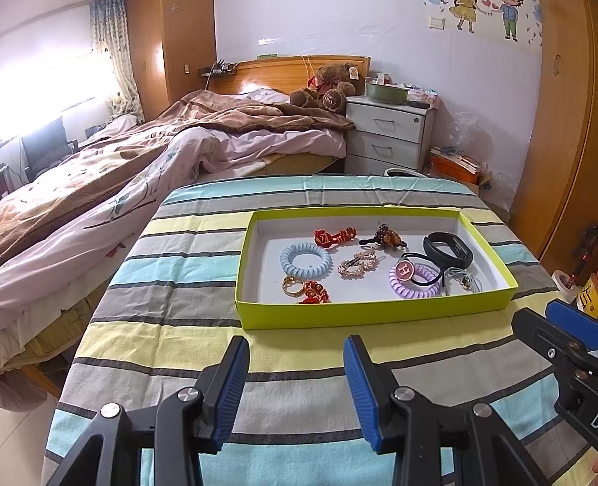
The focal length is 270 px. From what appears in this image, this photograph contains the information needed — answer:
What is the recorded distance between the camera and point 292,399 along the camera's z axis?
0.171m

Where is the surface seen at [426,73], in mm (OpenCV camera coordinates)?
(754, -1045, 1263)

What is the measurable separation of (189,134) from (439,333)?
0.796 meters

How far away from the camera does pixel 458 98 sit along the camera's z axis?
1225 millimetres

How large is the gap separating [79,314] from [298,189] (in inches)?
22.83

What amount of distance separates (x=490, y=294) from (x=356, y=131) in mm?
1218

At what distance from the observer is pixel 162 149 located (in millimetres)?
902

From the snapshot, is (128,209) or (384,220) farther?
(128,209)

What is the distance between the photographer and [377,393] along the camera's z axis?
0.238 feet

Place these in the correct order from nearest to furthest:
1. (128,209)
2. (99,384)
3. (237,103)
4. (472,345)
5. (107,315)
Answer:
1. (99,384)
2. (472,345)
3. (107,315)
4. (128,209)
5. (237,103)

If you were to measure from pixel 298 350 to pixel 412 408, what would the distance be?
151 millimetres

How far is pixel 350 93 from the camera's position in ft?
4.139

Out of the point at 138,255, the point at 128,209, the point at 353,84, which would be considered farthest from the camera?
the point at 353,84

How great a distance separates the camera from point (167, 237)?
1.111 feet

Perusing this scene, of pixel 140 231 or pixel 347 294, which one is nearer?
pixel 347 294

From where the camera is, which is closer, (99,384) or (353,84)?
(99,384)

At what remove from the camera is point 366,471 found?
0.123m

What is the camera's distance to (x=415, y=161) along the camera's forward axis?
3.878ft

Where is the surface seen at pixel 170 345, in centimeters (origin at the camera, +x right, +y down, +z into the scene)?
(-11.3, 8.7, 20.4)

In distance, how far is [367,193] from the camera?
17.07 inches

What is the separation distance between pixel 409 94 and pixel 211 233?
1.262 meters

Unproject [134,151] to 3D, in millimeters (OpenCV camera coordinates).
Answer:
(-740, -436, 1018)

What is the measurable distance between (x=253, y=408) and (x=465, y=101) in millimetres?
1743
